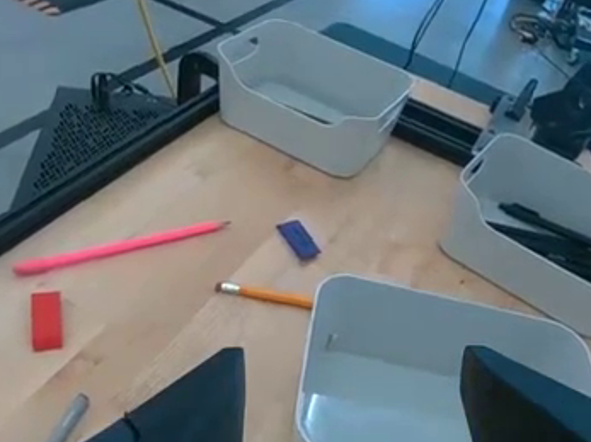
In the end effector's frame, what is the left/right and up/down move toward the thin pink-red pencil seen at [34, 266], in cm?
22.6 centimeters to the left, 8.4 centimeters down
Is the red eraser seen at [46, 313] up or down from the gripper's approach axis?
down
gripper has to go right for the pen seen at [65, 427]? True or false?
false
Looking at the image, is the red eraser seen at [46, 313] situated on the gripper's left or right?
left
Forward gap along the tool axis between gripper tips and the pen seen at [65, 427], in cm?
20.4 centimeters
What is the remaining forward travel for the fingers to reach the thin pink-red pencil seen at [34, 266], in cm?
31.5 centimeters
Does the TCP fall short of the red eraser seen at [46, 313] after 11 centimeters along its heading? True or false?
true
